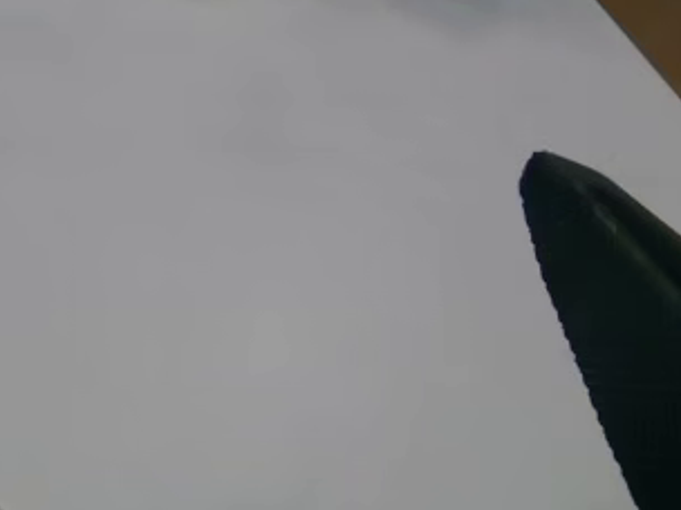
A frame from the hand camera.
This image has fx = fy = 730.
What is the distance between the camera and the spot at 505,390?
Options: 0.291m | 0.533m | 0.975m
0.291m
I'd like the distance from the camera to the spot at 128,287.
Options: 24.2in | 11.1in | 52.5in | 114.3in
11.1in
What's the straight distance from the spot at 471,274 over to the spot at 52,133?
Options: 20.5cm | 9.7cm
20.5cm
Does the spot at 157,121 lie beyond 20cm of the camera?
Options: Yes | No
Yes
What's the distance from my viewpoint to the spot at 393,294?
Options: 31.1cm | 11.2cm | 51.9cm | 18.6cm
31.1cm
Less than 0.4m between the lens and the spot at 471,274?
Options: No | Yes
Yes
